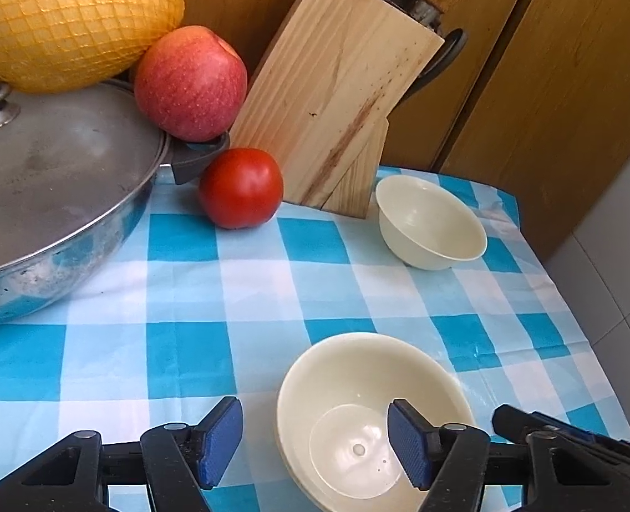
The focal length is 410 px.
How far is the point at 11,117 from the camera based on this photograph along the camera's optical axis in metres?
0.213

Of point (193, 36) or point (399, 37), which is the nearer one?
point (193, 36)

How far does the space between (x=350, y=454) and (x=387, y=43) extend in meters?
0.292

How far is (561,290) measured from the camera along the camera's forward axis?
713 mm

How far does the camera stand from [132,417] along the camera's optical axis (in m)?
0.210

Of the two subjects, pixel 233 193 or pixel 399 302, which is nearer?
pixel 233 193

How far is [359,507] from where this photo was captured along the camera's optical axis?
200 mm

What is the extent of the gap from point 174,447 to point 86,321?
0.655 ft

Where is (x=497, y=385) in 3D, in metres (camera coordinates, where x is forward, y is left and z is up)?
(0.306, -0.151, -0.103)

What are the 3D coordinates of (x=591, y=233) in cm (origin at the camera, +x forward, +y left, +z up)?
(65.1, -51.3, 6.0)

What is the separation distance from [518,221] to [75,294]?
55.4cm

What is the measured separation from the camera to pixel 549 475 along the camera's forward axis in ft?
0.217

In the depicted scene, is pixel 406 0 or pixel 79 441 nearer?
pixel 79 441

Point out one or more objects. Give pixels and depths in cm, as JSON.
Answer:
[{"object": "tomato", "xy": [241, 187], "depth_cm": 31.2}, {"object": "blue checked tablecloth", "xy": [97, 359], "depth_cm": 22.9}, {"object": "lidded steel pot", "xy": [3, 203], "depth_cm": 17.8}, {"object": "apple", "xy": [191, 84], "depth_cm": 24.3}, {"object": "netted pomelo", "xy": [69, 9], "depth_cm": 17.9}, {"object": "wooden knife block", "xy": [335, 98], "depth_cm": 32.3}]

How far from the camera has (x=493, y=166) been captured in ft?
1.729

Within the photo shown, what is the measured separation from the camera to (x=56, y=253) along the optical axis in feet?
0.613

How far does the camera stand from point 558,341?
372mm

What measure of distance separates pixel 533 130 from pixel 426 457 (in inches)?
20.65
